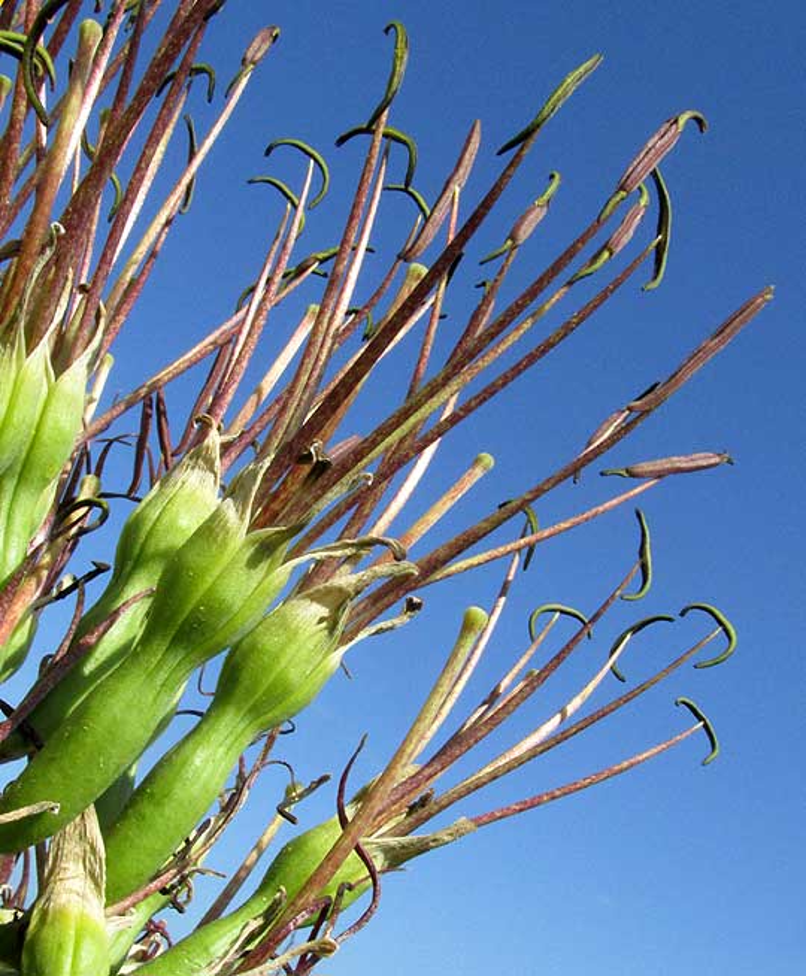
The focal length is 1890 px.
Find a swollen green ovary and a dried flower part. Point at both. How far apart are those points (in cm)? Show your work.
Swollen green ovary: pixel (172, 802), depth ≈ 28.7 cm
Dried flower part: pixel (672, 464), depth ≈ 32.1 cm
Difference in the image plane ≈ 9.6 cm
Depth difference = 32.1 - 28.7 = 3.4 cm
Total distance = sqrt(difference in the image plane^2 + depth difference^2) = sqrt(9.6^2 + 3.4^2) = 10.2 cm
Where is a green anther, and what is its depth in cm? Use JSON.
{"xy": [661, 230], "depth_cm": 31.3}
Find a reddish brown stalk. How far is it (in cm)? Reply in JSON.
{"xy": [572, 464], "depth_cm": 29.5}
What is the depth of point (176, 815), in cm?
28.6
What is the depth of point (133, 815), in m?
0.288
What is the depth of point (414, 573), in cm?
29.6
